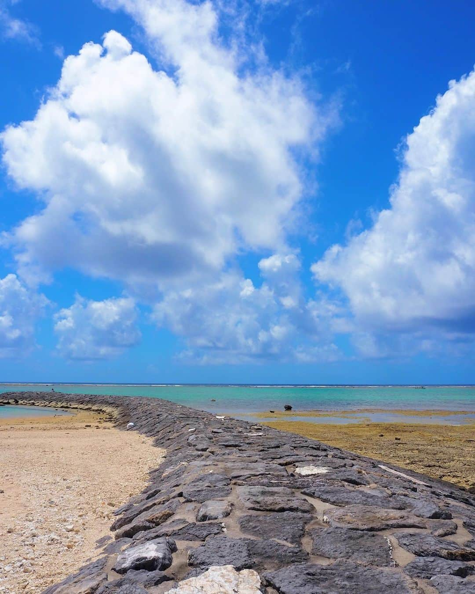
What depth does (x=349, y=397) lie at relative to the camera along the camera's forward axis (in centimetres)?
5712

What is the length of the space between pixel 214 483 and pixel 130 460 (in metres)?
5.81

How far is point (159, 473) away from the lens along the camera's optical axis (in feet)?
29.1

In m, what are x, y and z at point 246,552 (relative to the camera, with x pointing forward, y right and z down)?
(3.67, 0.07, 2.22)

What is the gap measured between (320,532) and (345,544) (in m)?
0.35

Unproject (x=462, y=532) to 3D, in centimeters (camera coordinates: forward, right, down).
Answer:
(424, 225, 236)

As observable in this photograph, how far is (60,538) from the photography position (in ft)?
18.1

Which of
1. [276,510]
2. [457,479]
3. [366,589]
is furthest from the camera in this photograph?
[457,479]

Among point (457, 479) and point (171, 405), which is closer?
point (457, 479)

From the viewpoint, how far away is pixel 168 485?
679cm

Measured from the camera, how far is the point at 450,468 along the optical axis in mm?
11852

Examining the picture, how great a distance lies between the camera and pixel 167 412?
64.5ft

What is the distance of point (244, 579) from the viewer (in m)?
3.21

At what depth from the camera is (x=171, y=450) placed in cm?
1161

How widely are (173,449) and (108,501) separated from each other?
4549 millimetres

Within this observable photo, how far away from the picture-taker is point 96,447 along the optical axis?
13.3m

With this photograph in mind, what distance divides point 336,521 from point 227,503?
1.29 meters

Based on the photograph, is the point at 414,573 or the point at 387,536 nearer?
the point at 414,573

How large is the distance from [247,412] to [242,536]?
2923 cm

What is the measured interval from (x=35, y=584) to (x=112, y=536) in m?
1.19

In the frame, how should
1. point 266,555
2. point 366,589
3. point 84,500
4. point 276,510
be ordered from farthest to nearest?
point 84,500 → point 276,510 → point 266,555 → point 366,589

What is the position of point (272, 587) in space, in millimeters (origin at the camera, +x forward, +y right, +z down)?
(3180, 266, 2182)
